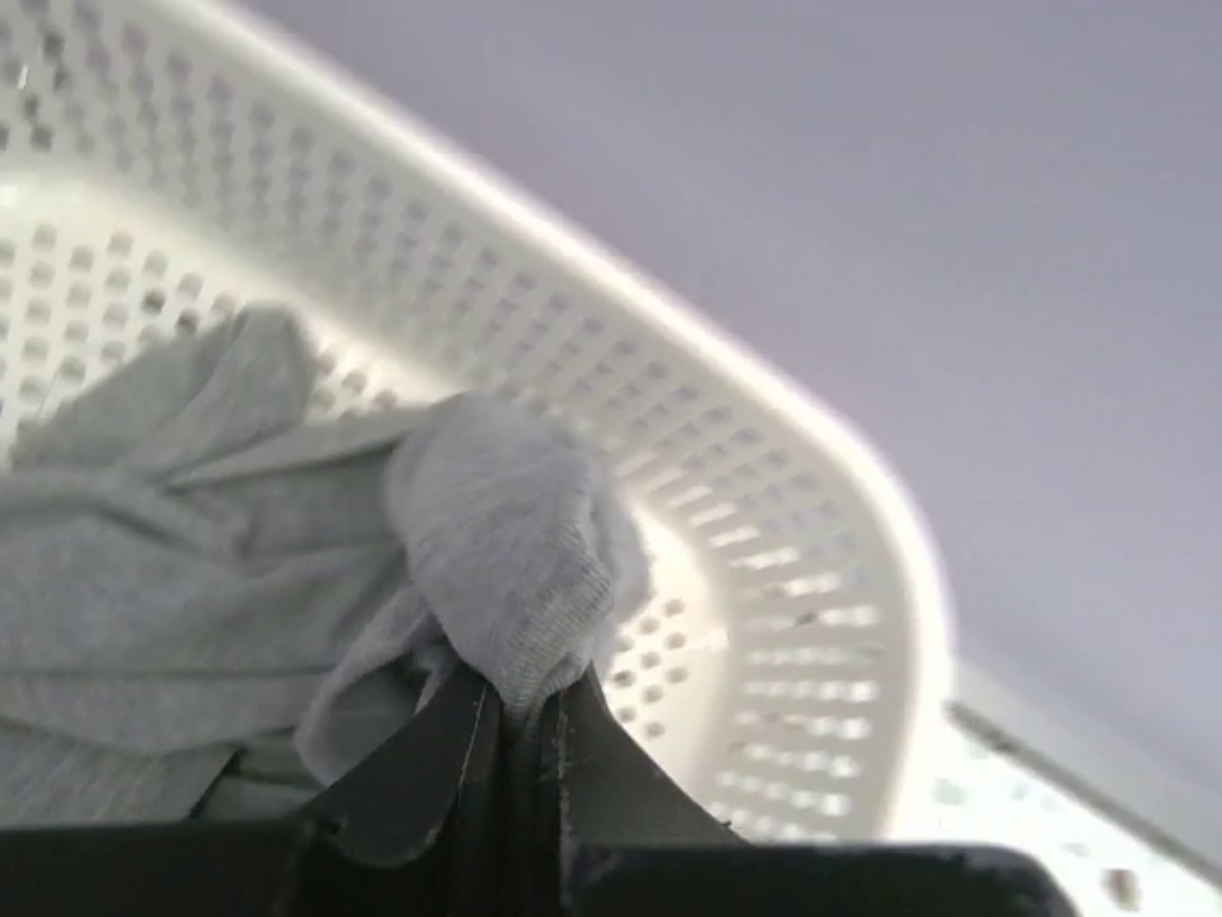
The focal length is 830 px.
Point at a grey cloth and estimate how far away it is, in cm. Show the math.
Location: (195, 574)
Edges: (158, 349), (275, 730)
Apparent size = √((275 − 158)² + (730 − 349)²) = 399 px
Physical size ≈ 13.0 cm
Distance = focal length × physical size ÷ apparent size = 830 × 13.0 ÷ 399 = 27.0 cm
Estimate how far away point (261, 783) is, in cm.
24.5
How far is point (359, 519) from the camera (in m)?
0.269
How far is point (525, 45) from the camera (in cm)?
21.7
